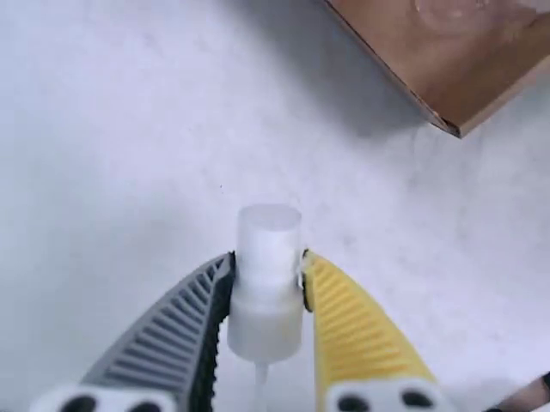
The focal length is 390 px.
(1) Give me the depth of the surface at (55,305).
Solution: That's 10.4 inches.
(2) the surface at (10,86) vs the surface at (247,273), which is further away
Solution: It would be the surface at (10,86).
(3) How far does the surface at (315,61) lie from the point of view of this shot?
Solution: I'd estimate 7.9 inches.
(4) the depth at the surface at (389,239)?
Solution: It's 8.7 inches away.
